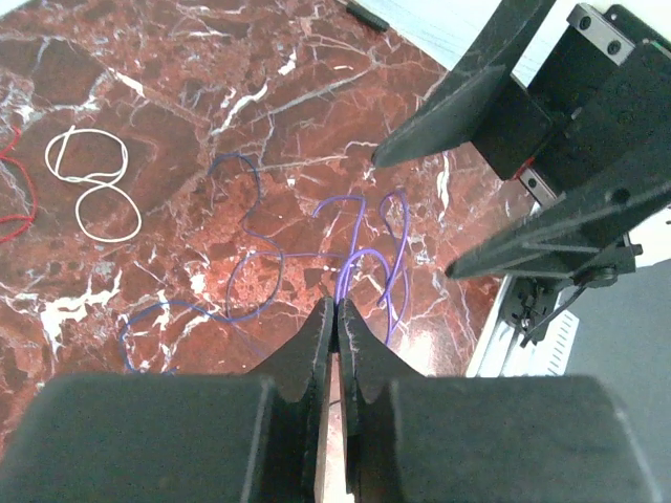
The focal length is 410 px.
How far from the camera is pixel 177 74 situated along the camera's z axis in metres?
0.521

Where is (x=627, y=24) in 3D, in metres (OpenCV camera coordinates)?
(0.133, -0.105, 0.187)

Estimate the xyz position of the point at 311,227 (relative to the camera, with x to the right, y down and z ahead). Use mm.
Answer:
(-31, -31, 506)

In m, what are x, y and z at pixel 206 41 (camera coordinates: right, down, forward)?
(-0.177, -0.287, 0.552)

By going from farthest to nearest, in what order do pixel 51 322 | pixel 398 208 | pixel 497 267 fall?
pixel 398 208
pixel 51 322
pixel 497 267

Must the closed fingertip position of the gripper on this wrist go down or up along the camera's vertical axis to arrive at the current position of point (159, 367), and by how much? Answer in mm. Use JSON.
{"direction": "down", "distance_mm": 96}

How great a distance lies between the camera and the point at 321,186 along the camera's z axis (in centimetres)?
53.1

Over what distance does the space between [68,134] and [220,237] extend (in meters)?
0.203

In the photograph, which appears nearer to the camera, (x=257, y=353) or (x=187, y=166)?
(x=257, y=353)

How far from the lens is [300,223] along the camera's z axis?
1.652ft

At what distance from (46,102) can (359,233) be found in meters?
0.390

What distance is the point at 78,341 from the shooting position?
1.285 ft

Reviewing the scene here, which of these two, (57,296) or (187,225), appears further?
(187,225)

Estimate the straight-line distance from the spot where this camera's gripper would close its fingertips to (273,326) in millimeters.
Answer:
316

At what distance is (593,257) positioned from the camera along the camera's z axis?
0.216m

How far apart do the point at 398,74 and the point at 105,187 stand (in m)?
0.450

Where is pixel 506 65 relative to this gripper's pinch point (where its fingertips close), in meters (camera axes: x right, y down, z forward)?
(0.097, -0.117, 0.066)

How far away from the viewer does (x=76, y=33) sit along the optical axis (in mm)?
498

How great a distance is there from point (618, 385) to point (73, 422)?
69.7cm

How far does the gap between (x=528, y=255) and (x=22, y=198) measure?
475 millimetres

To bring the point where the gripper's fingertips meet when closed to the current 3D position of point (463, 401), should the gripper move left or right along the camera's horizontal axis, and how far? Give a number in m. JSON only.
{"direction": "right", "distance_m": 0.016}

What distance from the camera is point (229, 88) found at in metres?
0.538

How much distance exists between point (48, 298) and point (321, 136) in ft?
1.200

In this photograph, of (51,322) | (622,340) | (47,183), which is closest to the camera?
(51,322)

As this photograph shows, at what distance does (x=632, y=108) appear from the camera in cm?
18.5

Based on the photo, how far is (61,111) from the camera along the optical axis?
0.460m

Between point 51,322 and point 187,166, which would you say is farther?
point 187,166
